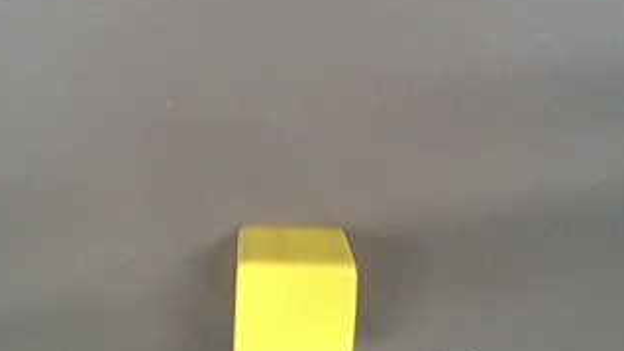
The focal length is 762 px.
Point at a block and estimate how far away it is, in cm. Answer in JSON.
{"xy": [295, 303], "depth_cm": 31.0}
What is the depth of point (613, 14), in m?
0.34
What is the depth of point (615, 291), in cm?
36.0
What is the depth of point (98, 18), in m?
0.34
